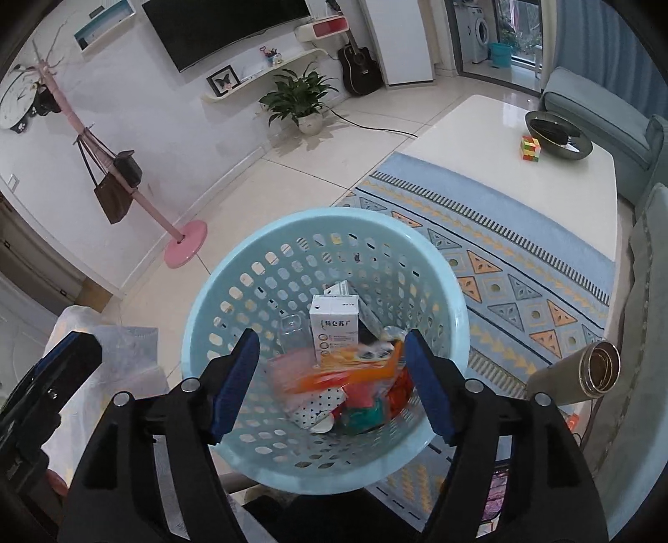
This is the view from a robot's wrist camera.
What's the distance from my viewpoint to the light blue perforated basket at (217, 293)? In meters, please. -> around 0.264 m
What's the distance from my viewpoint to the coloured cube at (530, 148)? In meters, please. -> around 0.505 m
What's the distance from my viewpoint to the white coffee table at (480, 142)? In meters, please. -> around 0.613 m
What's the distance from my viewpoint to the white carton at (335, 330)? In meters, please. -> around 0.279 m
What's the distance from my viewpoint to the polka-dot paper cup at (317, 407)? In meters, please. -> around 0.284 m
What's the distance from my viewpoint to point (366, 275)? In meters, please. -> around 0.314 m
